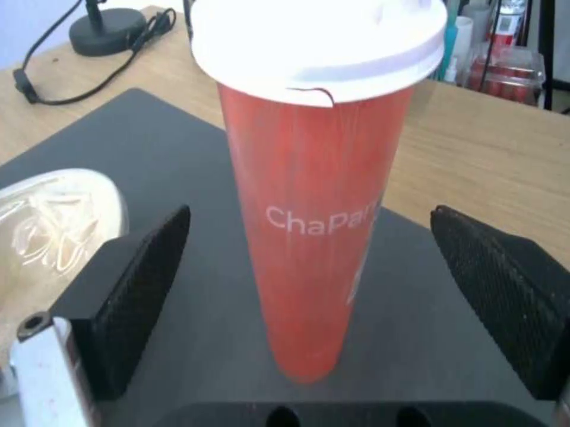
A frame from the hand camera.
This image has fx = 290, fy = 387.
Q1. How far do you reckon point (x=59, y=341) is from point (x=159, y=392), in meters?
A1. 0.160 m.

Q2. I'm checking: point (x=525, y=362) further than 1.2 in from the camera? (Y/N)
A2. Y.

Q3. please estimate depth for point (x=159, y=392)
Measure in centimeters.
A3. 20.2 cm.

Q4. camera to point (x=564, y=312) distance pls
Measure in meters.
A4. 0.069 m.

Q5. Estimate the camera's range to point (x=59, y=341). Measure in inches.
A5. 2.6 in.

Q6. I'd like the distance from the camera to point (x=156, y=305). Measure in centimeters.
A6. 9.7 cm.

